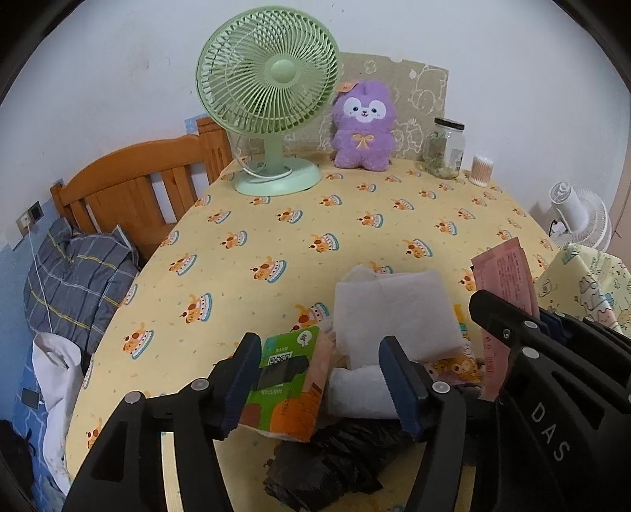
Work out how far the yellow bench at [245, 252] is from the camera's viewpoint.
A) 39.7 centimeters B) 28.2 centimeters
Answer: B
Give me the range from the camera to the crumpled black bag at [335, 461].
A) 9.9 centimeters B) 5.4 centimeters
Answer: A
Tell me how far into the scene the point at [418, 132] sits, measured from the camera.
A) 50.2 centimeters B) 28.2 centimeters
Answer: A
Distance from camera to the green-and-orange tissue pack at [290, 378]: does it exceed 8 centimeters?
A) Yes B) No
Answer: A
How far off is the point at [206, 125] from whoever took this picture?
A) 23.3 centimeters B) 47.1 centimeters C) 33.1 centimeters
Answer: B
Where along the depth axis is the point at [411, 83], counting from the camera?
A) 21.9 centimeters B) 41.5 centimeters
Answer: B
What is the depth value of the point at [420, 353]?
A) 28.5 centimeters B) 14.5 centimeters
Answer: B
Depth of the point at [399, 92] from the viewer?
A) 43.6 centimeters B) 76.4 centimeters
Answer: A
